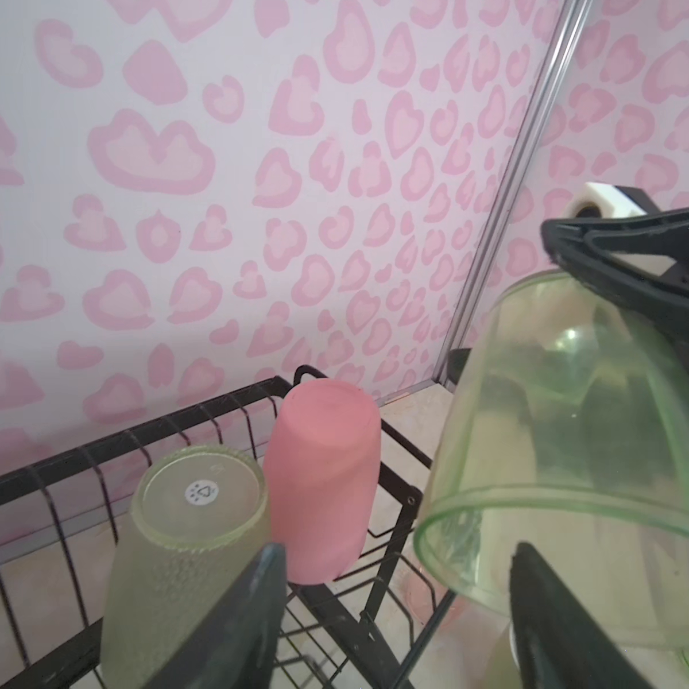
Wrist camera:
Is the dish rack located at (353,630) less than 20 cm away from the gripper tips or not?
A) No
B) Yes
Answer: A)
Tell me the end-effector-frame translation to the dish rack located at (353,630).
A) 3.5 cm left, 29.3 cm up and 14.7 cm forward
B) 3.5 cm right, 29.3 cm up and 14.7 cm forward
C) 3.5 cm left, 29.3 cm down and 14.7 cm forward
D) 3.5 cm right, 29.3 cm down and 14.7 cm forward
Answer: C)
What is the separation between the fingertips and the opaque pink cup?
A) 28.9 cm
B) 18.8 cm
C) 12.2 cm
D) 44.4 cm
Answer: C)
